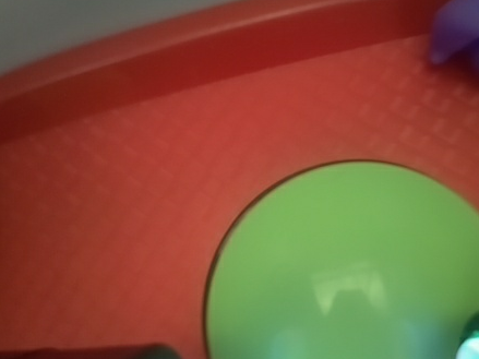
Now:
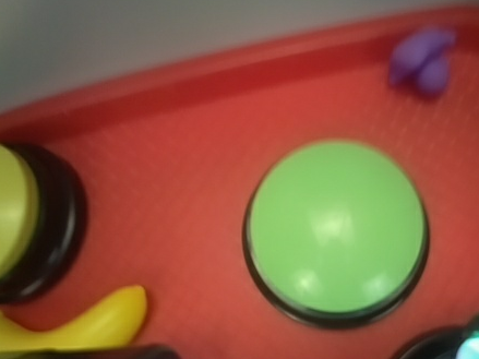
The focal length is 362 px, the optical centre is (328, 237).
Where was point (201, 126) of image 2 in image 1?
[142, 135]
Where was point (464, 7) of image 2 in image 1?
out of view
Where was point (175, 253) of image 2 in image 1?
[106, 338]
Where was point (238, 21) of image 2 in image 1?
out of view
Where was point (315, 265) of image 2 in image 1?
out of view
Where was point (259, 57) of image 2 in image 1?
[227, 24]
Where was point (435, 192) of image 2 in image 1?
out of view
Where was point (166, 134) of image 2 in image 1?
[91, 150]
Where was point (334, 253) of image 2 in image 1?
out of view
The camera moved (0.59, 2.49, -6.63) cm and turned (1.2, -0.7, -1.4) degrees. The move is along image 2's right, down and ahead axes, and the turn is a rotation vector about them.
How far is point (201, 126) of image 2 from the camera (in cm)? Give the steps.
In image 1: (142, 135)
Lens distortion: small
Corrected for the turn = (142, 135) rotated by (-1.2, 0.7, 1.4) degrees = (151, 139)
Shift in x = 151 − 201 = -50 px
Pixels from centre = 151 − 328 = -177 px
Depth = (focal length × move right − pixels from centre × move ahead) / shift = (362 × 0.59 − (-177) × (-6.63)) / (-50) = (213.58 − 1173.51) / (-50) = -959.93 / (-50) = 19.2 cm
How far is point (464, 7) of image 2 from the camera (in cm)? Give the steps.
In image 1: out of view, so can't triangulate
Estimated depth ≈ 18.5 cm
